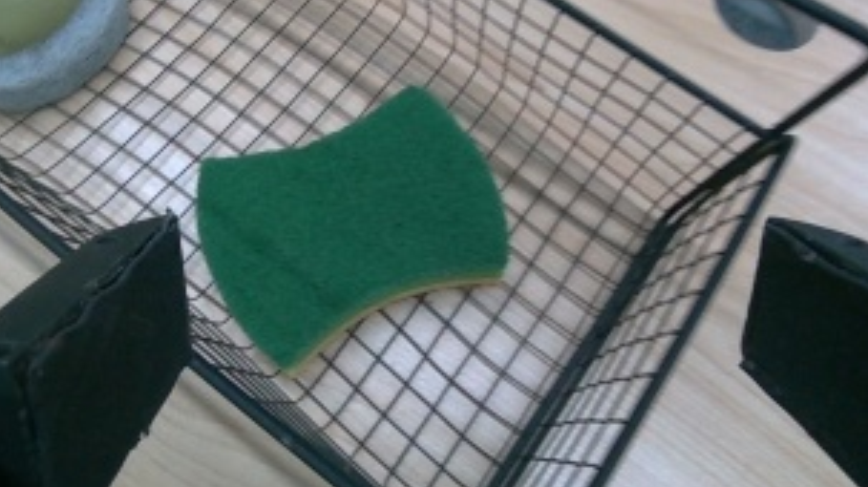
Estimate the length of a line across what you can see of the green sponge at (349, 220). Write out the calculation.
True span ~ 9.8 cm
Edge pixels: (219, 283), (482, 157)
Apparent span = sqrt((482 - 219)**2 + (283 - 157)**2) = 292 px
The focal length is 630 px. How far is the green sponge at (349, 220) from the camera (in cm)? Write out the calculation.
Depth = focal length * true span / apparent span = 630 * 9.8 / 292 = 21.1 cm
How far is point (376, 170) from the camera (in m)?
0.22
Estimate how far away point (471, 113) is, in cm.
25.6
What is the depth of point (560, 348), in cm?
22.2
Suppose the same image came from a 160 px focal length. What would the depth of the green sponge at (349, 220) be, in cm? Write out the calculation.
Depth = focal length * true span / apparent span = 160 * 9.8 / 292 = 5.4 cm
